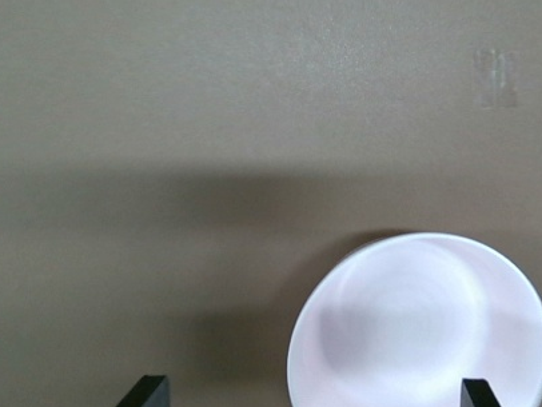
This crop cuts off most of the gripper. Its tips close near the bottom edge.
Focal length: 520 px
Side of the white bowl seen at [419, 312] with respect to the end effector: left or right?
right
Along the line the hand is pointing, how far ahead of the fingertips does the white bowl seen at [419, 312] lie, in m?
Estimated 0.099 meters.
